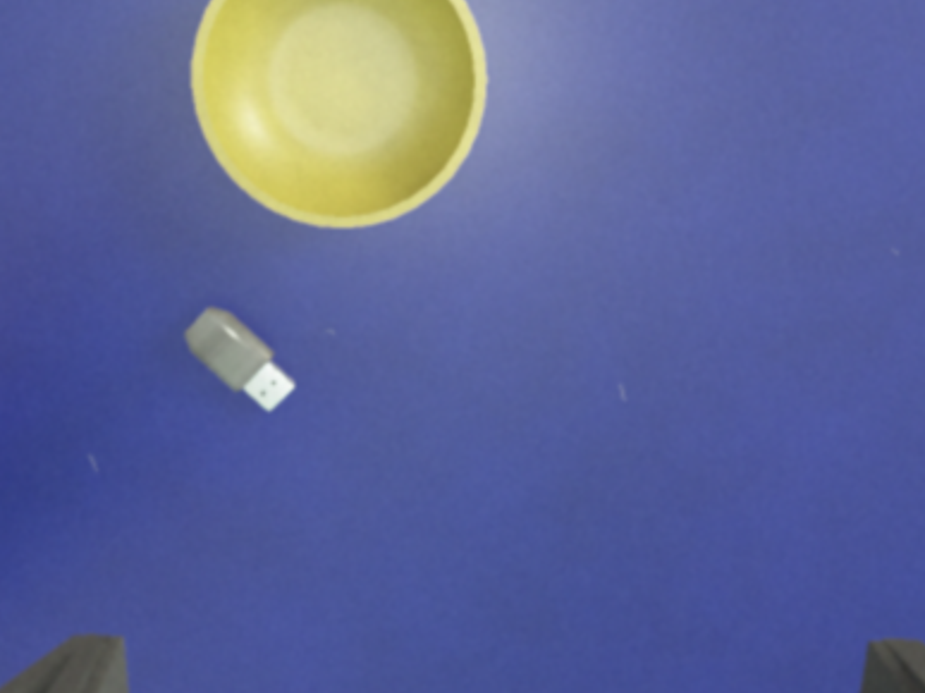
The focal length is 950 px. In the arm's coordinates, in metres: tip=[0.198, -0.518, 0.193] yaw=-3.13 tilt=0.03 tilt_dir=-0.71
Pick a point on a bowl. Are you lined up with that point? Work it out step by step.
Bowl: pixel (338, 77)
Going straight down, the gripper lands at: (451, 240)
Error right in the image ≈ -0.035 m
Error up in the image ≈ 0.052 m
Image right, in the arm's axes = (cos(yaw), sin(yaw)) = (cos(-3.13), sin(-3.13)) = (-1.000, -0.012)
Image up, in the arm's axes = (-sin(yaw), cos(yaw)) = (0.012, -1.000)
Move = error right × image right + error up × image up = -0.035 × (-1.000, -0.012) + 0.052 × (0.012, -1.000) = (0.036, -0.052) m
New position = tip + move = (0.198, -0.518) + (0.036, -0.052) = (0.234, -0.570) m
Length of the move = √(0.036² + (-0.052)²) = 0.063 m
Lined up (within 0.02 m)? 0.063 ≥ 0.02, so no
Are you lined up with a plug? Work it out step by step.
Plug: pixel (237, 357)
Going straight down, the gripper lands at: (451, 240)
Error right in the image ≈ -0.069 m
Error up in the image ≈ -0.037 m
Image right, in the arm's axes = (cos(yaw), sin(yaw)) = (cos(-3.13), sin(-3.13)) = (-1.000, -0.012)
Image up, in the arm's axes = (-sin(yaw), cos(yaw)) = (0.012, -1.000)
Move = error right × image right + error up × image up = -0.069 × (-1.000, -0.012) + (-0.037) × (0.012, -1.000) = (0.069, 0.038) m
New position = tip + move = (0.198, -0.518) + (0.069, 0.038) = (0.267, -0.480) m
Length of the move = √(0.069² + 0.038²) = 0.079 m
Lined up (within 0.02 m)? 0.079 ≥ 0.02, so no
